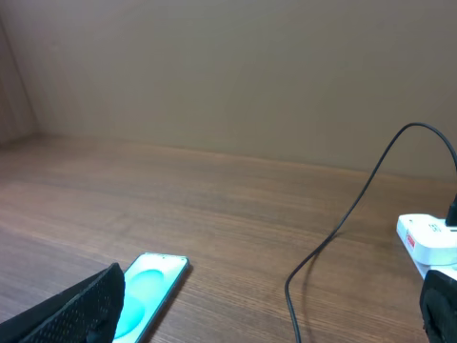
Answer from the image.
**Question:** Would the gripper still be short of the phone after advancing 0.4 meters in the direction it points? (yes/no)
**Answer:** No

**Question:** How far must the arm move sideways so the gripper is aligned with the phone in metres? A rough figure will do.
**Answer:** Left by 0.14 meters

